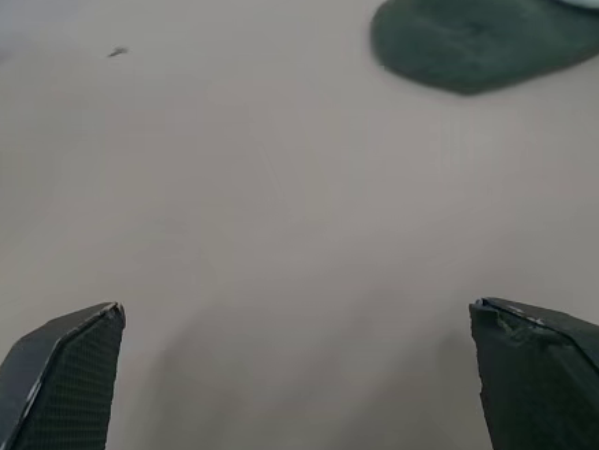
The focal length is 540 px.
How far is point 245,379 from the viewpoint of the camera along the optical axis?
0.125 m

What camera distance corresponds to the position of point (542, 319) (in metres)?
0.082

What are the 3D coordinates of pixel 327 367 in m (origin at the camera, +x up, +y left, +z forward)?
(-0.033, -0.006, 0.126)

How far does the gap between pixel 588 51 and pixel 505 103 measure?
0.115 ft

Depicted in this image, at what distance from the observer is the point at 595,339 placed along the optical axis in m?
0.074

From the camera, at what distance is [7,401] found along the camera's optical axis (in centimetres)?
6.0

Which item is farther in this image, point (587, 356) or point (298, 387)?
point (298, 387)

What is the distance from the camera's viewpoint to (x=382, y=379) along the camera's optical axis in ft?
0.398

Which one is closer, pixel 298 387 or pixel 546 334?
pixel 546 334

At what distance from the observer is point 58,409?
0.065 meters

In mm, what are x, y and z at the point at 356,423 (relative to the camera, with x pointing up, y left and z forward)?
(-43, -12, 115)

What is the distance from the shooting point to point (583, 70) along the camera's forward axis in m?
0.196

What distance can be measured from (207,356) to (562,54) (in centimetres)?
15.6

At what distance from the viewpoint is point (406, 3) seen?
0.223m

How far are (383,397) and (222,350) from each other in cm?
4.0

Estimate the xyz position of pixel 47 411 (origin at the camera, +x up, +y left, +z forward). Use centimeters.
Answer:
(-2.3, 3.1, 6.2)

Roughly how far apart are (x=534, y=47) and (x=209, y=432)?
0.549 ft

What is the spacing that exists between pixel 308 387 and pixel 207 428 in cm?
2.5

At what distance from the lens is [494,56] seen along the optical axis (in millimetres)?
197
